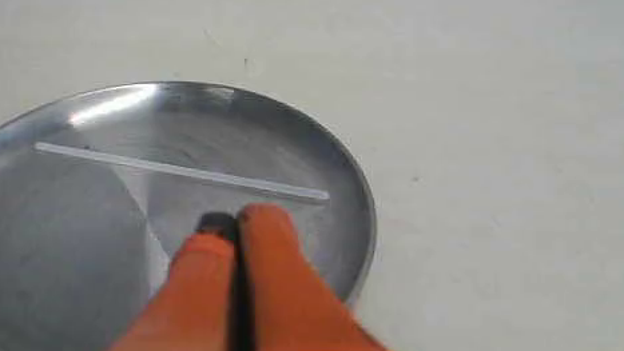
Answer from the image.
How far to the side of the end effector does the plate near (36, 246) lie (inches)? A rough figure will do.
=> 4 inches to the left
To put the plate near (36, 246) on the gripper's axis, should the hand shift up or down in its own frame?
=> Down
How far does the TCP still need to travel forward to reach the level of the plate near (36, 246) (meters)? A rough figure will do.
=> Around 0.21 meters
